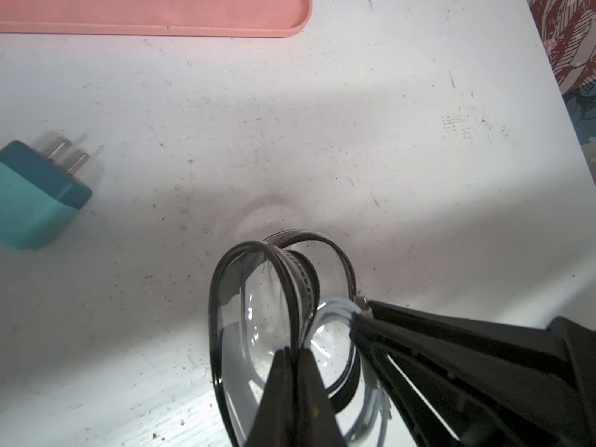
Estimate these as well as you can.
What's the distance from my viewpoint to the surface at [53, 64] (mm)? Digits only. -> 168
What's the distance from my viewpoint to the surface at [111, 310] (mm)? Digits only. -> 161
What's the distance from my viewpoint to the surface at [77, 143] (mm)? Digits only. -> 167
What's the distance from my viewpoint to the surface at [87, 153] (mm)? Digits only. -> 169
